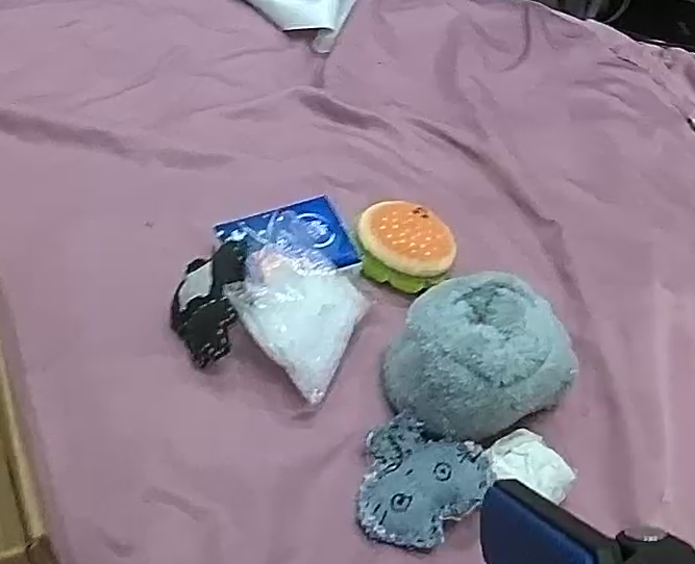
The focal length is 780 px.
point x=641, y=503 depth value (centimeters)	40.7
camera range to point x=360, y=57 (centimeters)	63.0
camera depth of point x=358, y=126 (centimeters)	57.5
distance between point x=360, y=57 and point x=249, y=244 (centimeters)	26.5
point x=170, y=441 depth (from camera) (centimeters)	37.9
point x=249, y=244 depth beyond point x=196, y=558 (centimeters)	9.3
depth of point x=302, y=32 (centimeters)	64.3
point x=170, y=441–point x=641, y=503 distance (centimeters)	26.3
